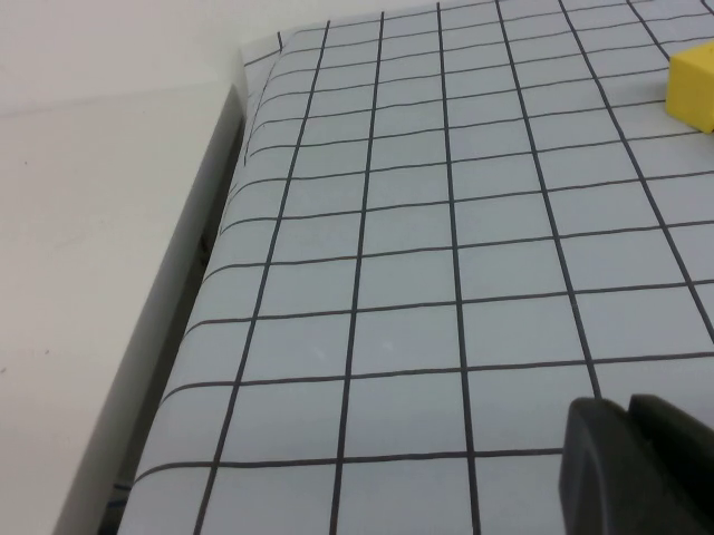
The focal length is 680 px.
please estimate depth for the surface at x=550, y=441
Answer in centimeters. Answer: approx. 24.4 centimeters
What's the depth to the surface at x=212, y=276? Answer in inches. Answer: approx. 14.0 inches
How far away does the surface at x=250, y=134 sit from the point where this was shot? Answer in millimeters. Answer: approx. 480 millimeters
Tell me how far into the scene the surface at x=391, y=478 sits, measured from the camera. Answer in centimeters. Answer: approx. 24.3 centimeters
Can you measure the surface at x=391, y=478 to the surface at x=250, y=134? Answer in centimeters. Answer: approx. 30.6 centimeters
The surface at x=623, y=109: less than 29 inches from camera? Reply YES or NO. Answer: YES
